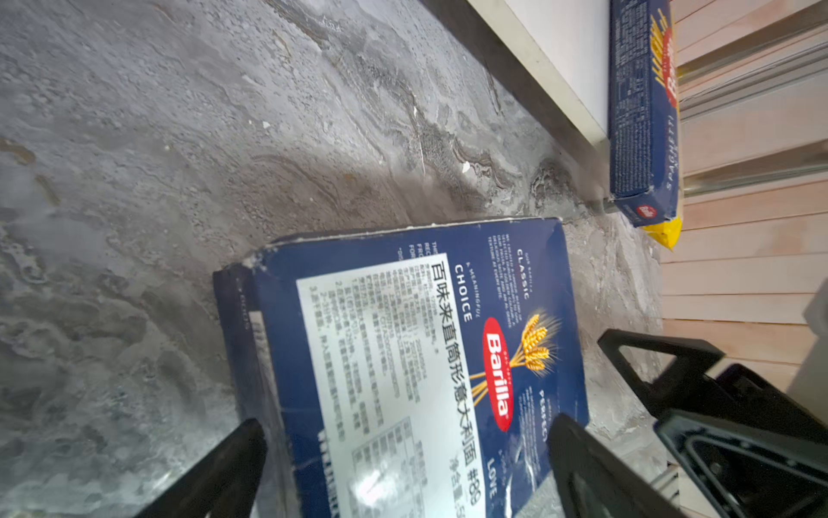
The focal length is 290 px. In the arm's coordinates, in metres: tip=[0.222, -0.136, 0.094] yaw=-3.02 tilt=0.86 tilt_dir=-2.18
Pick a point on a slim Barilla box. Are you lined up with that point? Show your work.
Slim Barilla box: pixel (403, 346)
Going straight down, the gripper lands at: (396, 424)
Offset right in the picture ≈ 0.005 m
Offset up in the picture ≈ 0.024 m
Picture right, in the arm's axes = (cos(yaw), sin(yaw)) = (cos(-3.02), sin(-3.02)) = (-0.993, -0.121)
Picture up, in the arm's axes = (-sin(yaw), cos(yaw)) = (0.121, -0.993)
Move = offset right × picture right + offset up × picture up = 0.005 × (-0.993, -0.121) + 0.024 × (0.121, -0.993) = (-0.002, -0.024) m
New position = tip + move = (0.222, -0.136) + (-0.002, -0.024) = (0.220, -0.160) m
Distance to move = √((-0.002)² + (-0.024)²) = 0.024 m
Lined up (within 0.02 m)? 0.024 ≥ 0.02, so no
